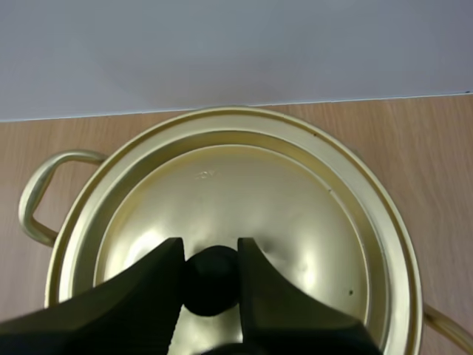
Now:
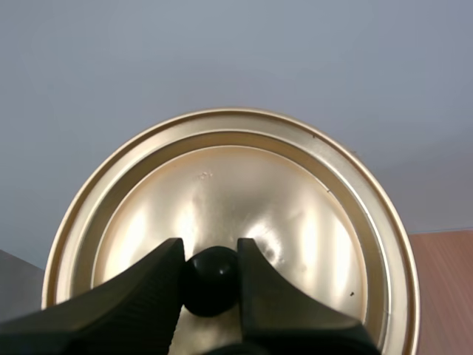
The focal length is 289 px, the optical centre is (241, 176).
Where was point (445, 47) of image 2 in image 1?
out of view
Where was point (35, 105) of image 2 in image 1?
out of view
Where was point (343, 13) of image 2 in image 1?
out of view
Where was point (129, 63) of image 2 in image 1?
out of view
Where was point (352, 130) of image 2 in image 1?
out of view
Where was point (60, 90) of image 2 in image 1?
out of view
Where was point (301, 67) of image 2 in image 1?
out of view
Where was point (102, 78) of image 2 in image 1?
out of view
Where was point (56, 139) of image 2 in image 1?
out of view
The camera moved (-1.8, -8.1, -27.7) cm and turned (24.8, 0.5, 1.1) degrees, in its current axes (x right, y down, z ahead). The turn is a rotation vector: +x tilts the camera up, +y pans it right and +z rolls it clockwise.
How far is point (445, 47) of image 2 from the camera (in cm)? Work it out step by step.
In image 1: out of view, so can't triangulate
Estimated depth ~ 22.8 cm
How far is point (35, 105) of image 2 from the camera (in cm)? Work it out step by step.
In image 1: out of view, so can't triangulate
Estimated depth ~ 24.5 cm
